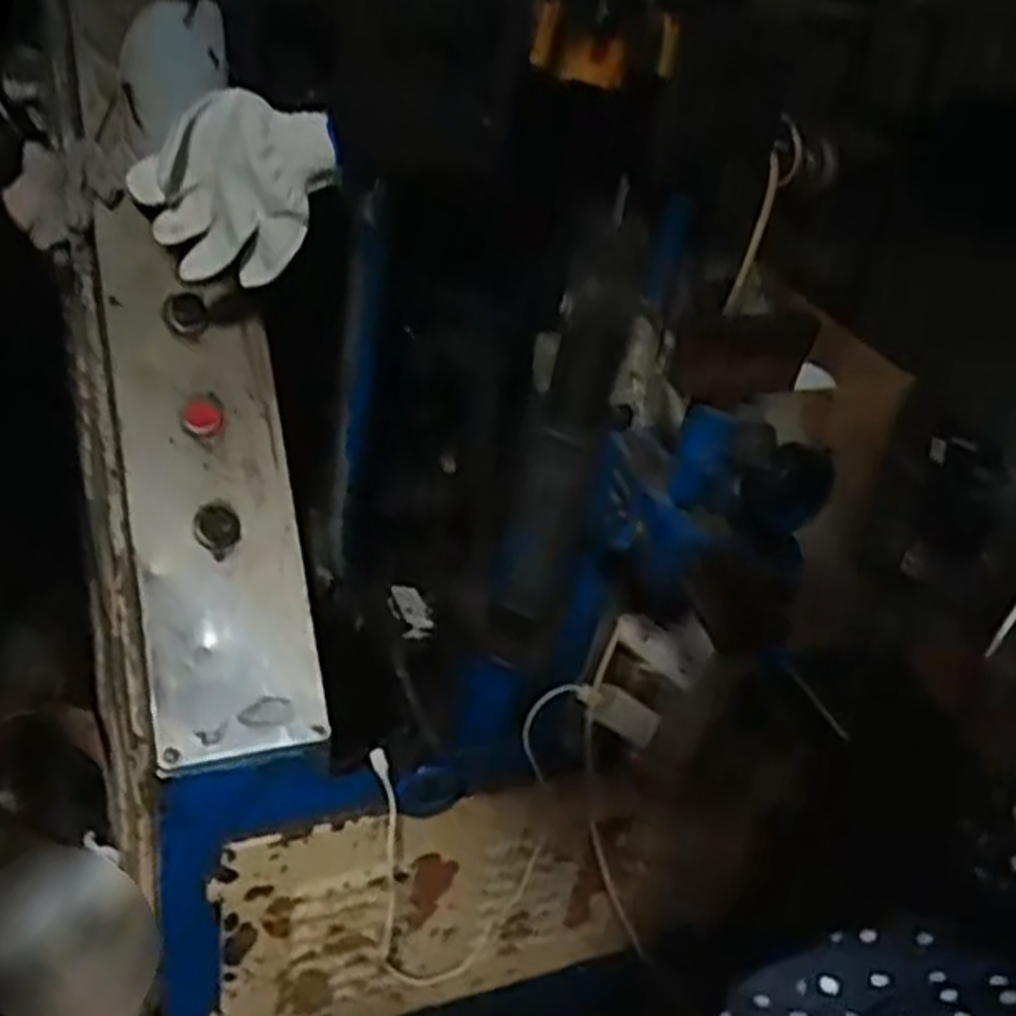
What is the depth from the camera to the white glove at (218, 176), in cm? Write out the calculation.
Edges: (125, 180), (337, 180)
True size parallel to the image plane ≈ 14.3 cm
Size in the image = 337 - 125 = 212 px
Focal length ≈ 1050 px
Distance = focal length · true size / size in the image = 1050 · 14.3 / 212 = 70.8 cm
